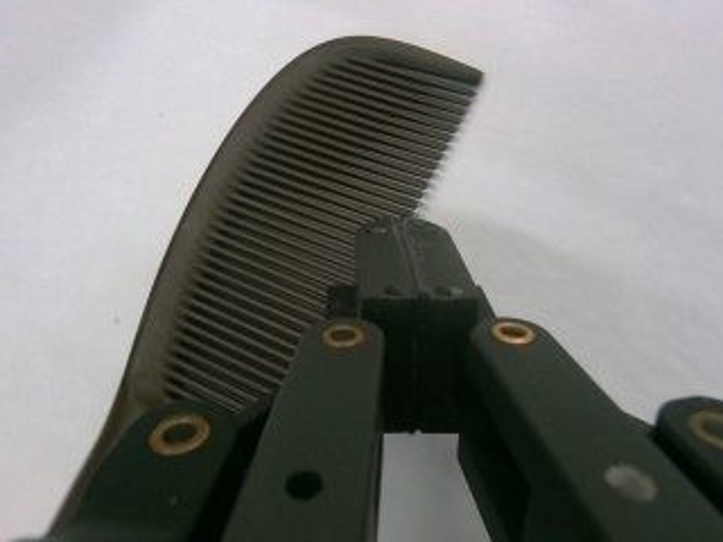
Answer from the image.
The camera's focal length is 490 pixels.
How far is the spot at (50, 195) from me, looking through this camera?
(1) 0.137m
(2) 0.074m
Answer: (1) 0.137m
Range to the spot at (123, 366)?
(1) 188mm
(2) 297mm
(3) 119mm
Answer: (3) 119mm
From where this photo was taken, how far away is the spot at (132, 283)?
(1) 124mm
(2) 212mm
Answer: (1) 124mm
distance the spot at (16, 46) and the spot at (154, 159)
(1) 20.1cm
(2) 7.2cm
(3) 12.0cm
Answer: (2) 7.2cm
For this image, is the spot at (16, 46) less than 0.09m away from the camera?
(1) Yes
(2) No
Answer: (2) No
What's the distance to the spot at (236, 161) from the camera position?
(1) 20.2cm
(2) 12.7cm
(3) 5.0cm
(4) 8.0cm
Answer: (2) 12.7cm
